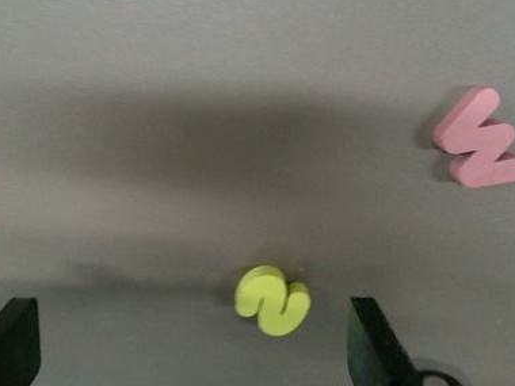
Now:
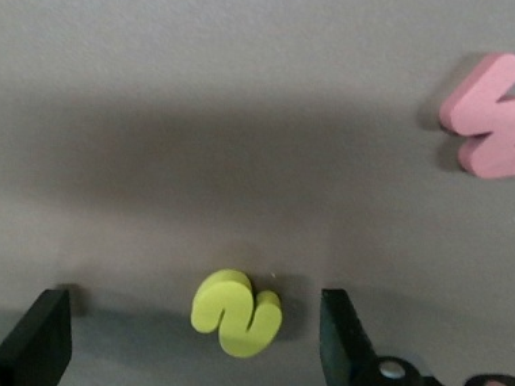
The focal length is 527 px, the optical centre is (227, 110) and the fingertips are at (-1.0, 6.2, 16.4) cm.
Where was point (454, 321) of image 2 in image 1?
[450, 303]
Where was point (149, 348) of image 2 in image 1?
[187, 321]
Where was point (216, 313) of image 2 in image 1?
[256, 301]
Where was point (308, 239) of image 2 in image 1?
[326, 235]
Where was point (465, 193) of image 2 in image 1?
[455, 198]
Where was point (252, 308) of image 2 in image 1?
[286, 296]
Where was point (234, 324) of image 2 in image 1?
[270, 309]
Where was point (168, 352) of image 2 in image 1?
[206, 325]
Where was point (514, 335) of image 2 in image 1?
[499, 312]
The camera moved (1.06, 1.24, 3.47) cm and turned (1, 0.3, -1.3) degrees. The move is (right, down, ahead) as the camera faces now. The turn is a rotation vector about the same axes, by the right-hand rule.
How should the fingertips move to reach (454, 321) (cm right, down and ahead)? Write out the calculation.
Same point in image 1: (450, 303)
Lens distortion: small, but the point shifts too little to triangulate reliably
Depth by eye ≈ 16.0 cm
Right of the camera = (x − centre x) × depth ÷ focal length = (454 − 227) × 16.0 ÷ 527 = 6.9 cm
Down from the camera = (y − centre y) × depth ÷ focal length = (321 − 110) × 16.0 ÷ 527 = 6.4 cm
From the fingertips = (right, down, depth) − fingertips = (6.9, 6.4, 16.0) − (-1.0, 6.2, 16.4) = (7.9, 0.2, -0.4) cm
If I closed now, would that point be between the fingertips? no
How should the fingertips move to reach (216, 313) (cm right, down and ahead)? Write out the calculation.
Same point in image 1: (256, 301)
Lens distortion: small
Without the rotation = (256, 301) rotated by (-1, -0.3, 1.3) degrees = (249, 312)
Parallax in x = 249 − 216 = 33 px
Pixels from centre = 249 − 227 = 22 px
Depth = (focal length × move right − pixels from centre × move ahead) ÷ parallax = (527 × 1.06 − 22 × 3.47) ÷ 33 = (558.62 − 76.34) ÷ 33 = 482.28 ÷ 33 = 14.6 cm
Right of the camera = (x − centre x) × depth ÷ focal length = (216 − 227) × 14.6 ÷ 527 = -0.3 cm
Down from the camera = (y − centre y) × depth ÷ focal length = (313 − 110) × 14.6 ÷ 527 = 5.6 cm
From the fingertips = (right, down, depth) − fingertips = (-0.3, 5.6, 14.6) − (-1.0, 6.2, 16.4) = (0.7, -0.6, -1.8) cm
If I closed now, would that point be between the fingertips? yes
